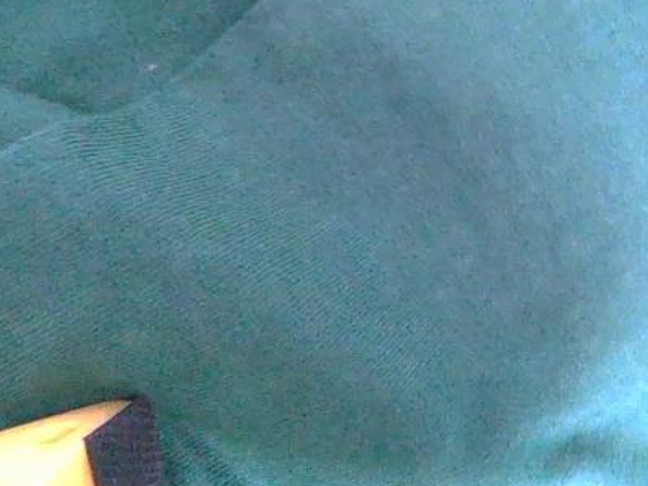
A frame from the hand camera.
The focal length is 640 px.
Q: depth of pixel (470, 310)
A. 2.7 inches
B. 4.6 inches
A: B. 4.6 inches
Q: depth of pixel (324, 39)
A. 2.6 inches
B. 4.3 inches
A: B. 4.3 inches
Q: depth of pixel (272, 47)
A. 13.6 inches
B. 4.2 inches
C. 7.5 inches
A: B. 4.2 inches
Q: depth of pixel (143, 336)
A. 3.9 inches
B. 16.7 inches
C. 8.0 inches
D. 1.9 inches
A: A. 3.9 inches
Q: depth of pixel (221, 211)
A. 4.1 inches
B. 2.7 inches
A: A. 4.1 inches
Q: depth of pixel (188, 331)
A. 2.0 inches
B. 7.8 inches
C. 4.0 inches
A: C. 4.0 inches
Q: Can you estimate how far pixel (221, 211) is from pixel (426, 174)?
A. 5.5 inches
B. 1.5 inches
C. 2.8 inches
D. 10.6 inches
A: B. 1.5 inches
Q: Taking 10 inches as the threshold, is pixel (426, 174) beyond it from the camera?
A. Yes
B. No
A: B. No
